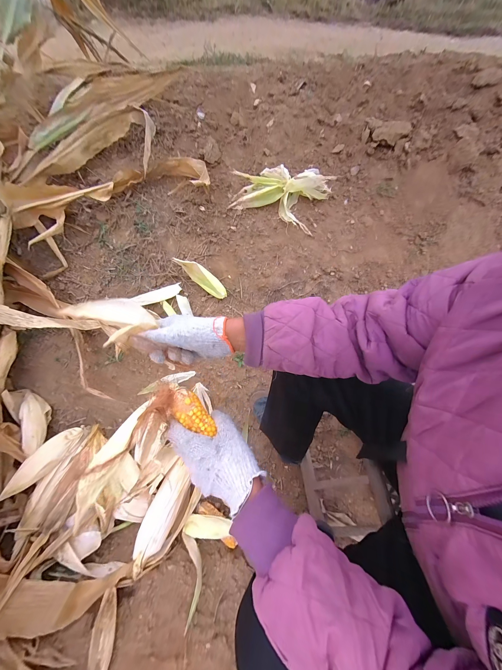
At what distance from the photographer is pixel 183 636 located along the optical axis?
0.438 m

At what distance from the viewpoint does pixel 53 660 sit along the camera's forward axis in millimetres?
405

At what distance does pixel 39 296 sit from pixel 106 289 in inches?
7.13

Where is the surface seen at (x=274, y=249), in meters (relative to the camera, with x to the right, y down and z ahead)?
(0.079, -0.284, 0.760)

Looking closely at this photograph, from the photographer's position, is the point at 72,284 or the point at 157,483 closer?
the point at 157,483

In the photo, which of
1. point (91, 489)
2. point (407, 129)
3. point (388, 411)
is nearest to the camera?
point (91, 489)

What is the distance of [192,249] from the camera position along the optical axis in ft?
2.529

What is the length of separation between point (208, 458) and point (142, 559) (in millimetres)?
468

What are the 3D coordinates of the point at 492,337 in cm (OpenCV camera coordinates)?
(19.1, 0.2, 18.2)

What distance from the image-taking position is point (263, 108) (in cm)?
78.7

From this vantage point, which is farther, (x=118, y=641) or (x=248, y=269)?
(x=248, y=269)

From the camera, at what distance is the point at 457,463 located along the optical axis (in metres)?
0.184

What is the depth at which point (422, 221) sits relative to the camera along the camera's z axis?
0.739 meters

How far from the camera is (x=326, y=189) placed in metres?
0.757

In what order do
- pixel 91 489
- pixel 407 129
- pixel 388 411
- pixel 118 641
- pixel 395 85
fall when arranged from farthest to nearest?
pixel 395 85 > pixel 407 129 > pixel 118 641 > pixel 388 411 > pixel 91 489

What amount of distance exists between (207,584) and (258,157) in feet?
4.004

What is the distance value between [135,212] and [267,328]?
736mm

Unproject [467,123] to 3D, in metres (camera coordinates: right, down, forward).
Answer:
(0.686, -0.670, 0.727)

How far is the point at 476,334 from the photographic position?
18.9 centimetres

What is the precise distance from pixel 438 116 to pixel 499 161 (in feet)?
0.790

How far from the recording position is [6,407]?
24.14 inches

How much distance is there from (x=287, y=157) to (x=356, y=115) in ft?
0.874
